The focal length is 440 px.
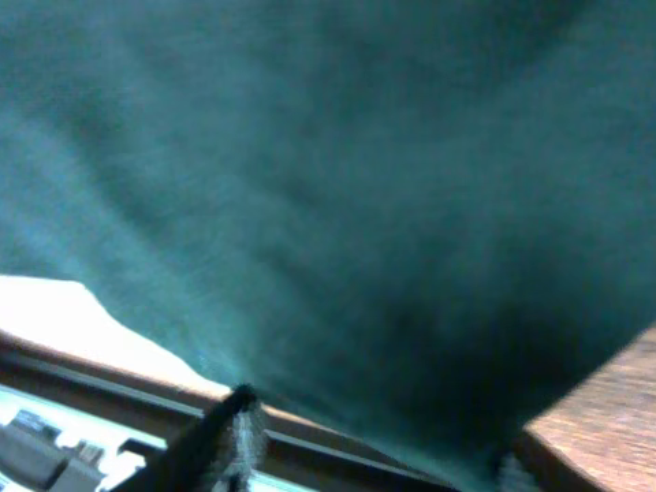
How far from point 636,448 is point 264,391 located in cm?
8.3

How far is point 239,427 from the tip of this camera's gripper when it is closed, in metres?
0.027

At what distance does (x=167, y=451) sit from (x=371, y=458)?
0.079 meters

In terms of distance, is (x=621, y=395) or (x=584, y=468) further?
(x=584, y=468)

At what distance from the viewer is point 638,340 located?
63mm

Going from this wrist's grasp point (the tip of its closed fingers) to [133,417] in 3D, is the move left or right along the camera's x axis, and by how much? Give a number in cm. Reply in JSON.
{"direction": "left", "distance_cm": 7.7}

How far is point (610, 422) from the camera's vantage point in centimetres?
8.4

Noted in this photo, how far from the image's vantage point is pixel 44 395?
0.594ft

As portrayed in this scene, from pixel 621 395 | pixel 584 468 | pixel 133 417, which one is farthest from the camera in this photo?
pixel 133 417

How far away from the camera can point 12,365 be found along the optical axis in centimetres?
19.4

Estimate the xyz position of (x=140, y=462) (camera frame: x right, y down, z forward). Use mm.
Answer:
(-69, 80, 168)

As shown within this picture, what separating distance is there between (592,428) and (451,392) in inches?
1.30

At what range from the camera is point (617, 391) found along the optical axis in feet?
0.248

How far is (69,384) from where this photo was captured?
0.182 metres

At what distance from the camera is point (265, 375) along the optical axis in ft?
0.338

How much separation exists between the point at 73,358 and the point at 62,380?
0.013 meters

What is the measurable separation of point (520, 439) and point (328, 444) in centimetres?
7.8

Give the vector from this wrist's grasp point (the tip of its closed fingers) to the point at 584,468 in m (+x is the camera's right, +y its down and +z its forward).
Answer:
(0.055, 0.019, 0.007)

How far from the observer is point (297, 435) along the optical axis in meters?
0.136

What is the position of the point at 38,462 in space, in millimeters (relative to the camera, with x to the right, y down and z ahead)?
(-146, 110, 234)

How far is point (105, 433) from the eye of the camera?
6.86 inches

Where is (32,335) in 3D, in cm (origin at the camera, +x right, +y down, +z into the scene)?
(-11.5, 3.5, 18.1)

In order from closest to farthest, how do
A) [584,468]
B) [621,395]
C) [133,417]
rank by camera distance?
1. [621,395]
2. [584,468]
3. [133,417]

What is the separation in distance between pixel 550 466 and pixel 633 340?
23 millimetres

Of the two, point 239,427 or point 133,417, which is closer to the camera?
point 239,427
